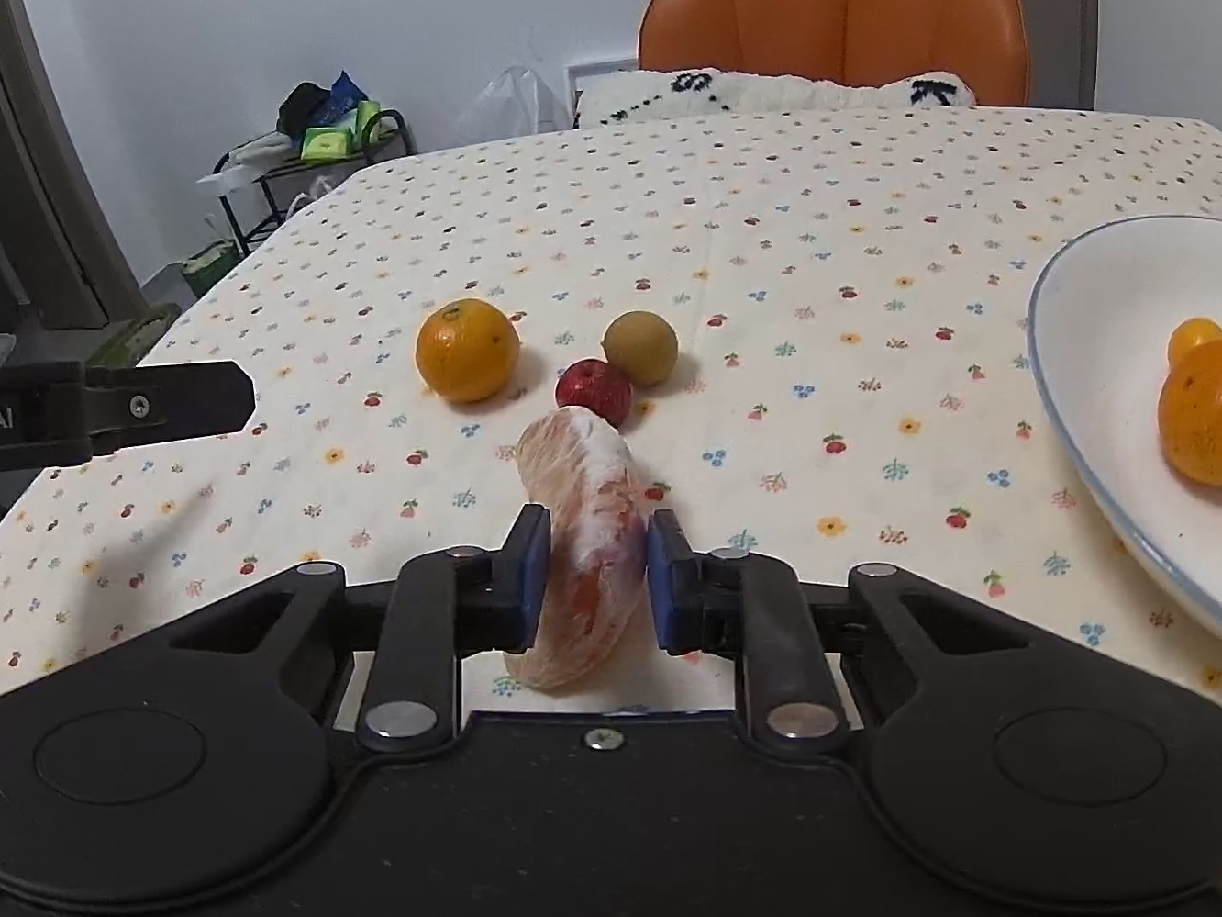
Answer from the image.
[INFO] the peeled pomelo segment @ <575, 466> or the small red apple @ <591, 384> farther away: the small red apple
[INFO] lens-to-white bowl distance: 190 mm
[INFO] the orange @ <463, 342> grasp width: 37 mm
